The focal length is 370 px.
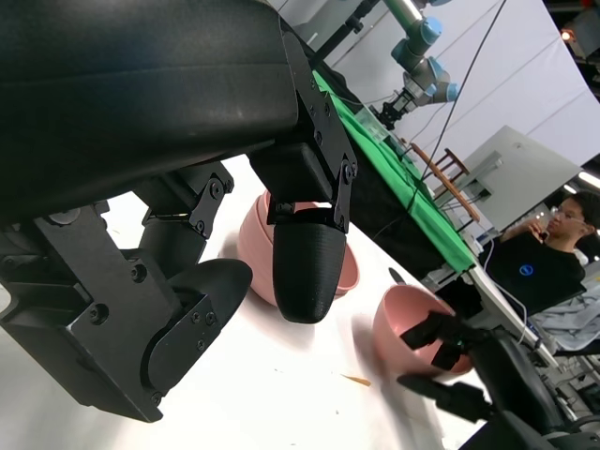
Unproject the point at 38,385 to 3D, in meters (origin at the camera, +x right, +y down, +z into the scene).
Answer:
(-0.118, 0.072, 0.164)

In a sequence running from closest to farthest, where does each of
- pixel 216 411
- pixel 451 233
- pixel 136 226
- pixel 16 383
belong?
pixel 16 383, pixel 216 411, pixel 136 226, pixel 451 233

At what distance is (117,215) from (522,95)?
244.4cm

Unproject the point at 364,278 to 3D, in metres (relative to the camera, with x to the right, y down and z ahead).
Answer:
(0.094, 0.085, 0.589)

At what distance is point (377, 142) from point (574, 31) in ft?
8.706

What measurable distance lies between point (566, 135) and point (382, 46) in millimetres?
1336

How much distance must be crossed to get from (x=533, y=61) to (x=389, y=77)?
89.4 centimetres

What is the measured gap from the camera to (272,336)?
0.314 m

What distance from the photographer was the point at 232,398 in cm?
23.9

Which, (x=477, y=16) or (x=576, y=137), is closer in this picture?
(x=477, y=16)

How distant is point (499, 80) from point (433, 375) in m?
2.213

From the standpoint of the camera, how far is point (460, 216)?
157.3 centimetres

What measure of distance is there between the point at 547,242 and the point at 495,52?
43.57 inches

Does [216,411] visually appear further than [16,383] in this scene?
Yes

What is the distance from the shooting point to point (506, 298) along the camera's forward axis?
1.654m

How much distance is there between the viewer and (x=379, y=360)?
1.420 ft

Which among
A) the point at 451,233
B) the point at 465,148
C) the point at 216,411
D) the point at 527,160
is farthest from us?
the point at 465,148

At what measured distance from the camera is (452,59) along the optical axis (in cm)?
203.8

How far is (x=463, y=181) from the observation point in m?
1.754

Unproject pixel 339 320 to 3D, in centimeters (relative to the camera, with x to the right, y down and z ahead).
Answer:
(4.0, 11.0, 42.8)

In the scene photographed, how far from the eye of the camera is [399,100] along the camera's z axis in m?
1.486

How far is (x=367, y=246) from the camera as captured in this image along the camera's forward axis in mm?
737

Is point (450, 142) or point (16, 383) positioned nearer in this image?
point (16, 383)
